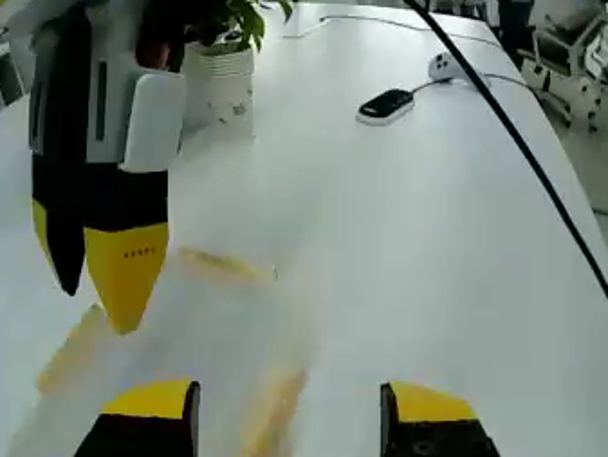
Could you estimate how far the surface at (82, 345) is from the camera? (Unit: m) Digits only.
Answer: 0.252
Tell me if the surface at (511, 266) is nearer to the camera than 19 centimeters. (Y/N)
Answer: N
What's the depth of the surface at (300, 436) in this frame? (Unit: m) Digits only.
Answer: 0.207
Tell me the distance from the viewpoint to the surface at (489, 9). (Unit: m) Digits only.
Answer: 2.363
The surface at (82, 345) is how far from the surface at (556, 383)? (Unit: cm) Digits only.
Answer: 35.3
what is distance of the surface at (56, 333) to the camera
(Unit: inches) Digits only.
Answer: 10.2
